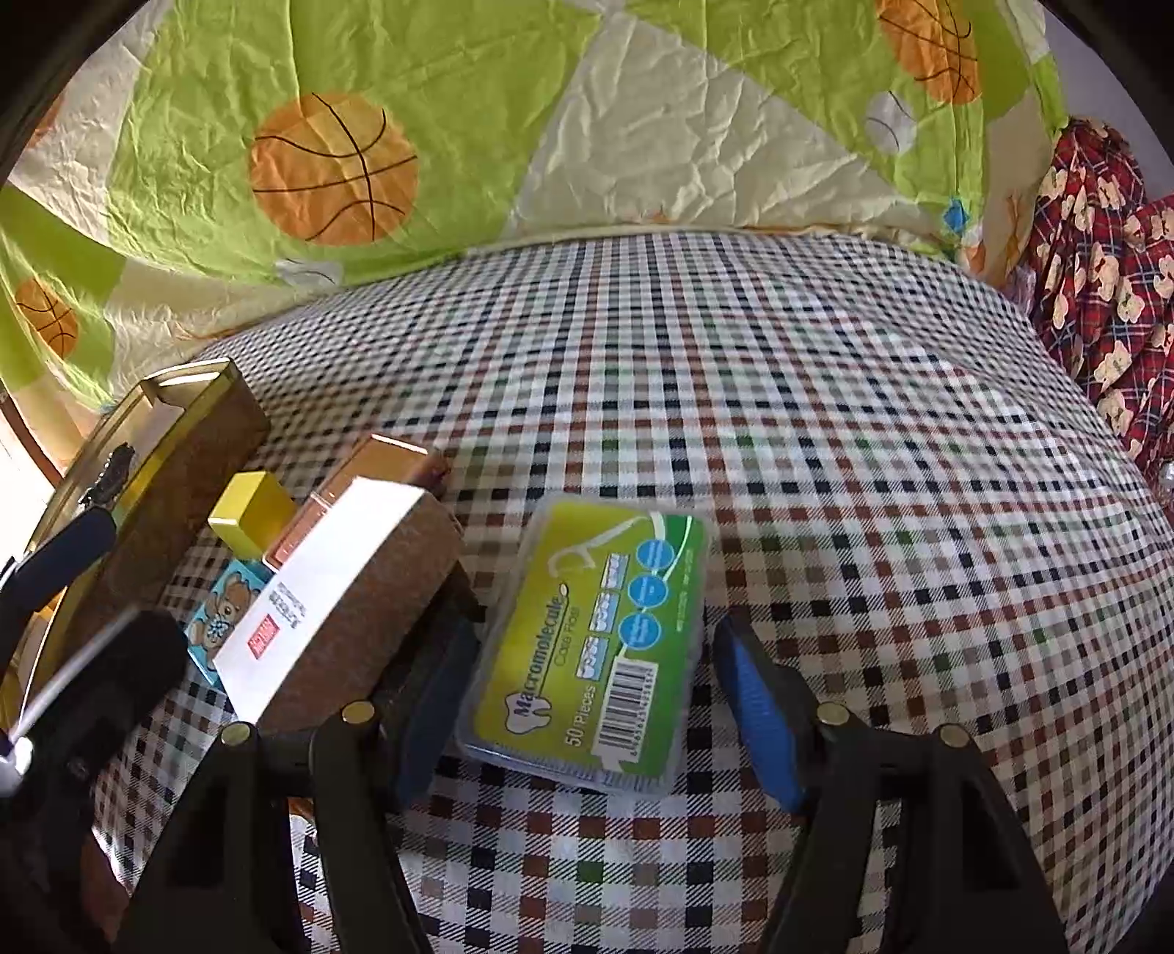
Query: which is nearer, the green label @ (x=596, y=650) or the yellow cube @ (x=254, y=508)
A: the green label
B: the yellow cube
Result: A
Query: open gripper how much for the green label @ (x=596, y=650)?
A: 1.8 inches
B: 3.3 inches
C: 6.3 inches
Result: A
